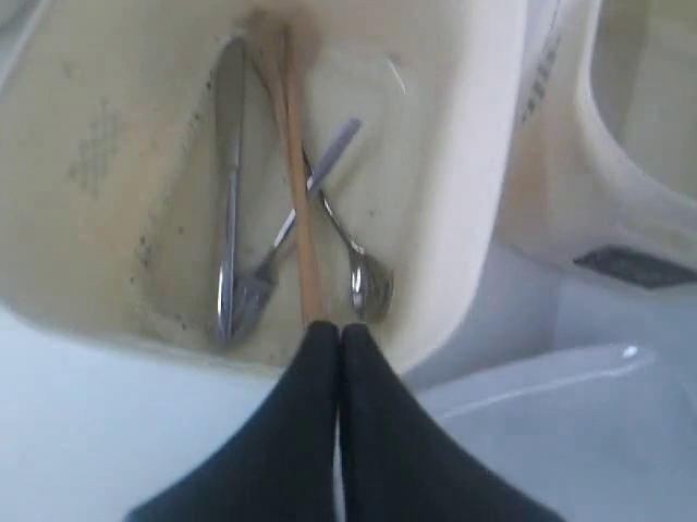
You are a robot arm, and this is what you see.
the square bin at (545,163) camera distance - 27.0 centimeters
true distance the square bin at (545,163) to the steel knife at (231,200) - 18.0 centimeters
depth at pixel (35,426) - 29.3 centimeters
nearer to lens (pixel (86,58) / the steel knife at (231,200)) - pixel (86,58)
